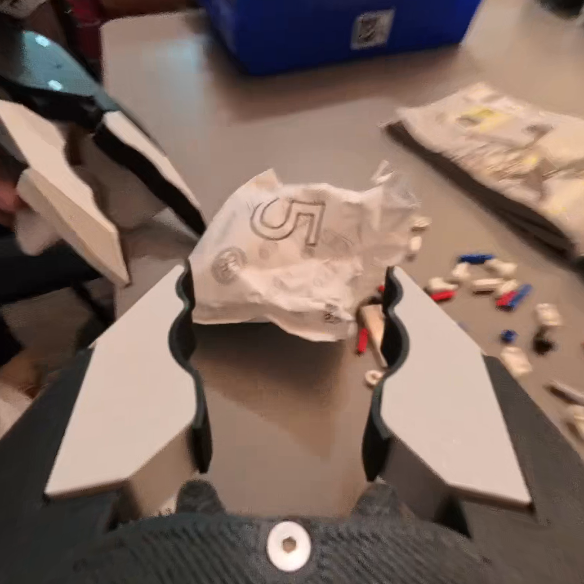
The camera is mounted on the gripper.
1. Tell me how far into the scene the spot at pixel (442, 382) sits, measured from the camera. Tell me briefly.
Roughly 80 mm from the viewpoint.
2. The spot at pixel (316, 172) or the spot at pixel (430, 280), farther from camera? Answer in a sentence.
The more distant is the spot at pixel (316, 172).
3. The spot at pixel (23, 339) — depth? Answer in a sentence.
I'd estimate 952 mm.
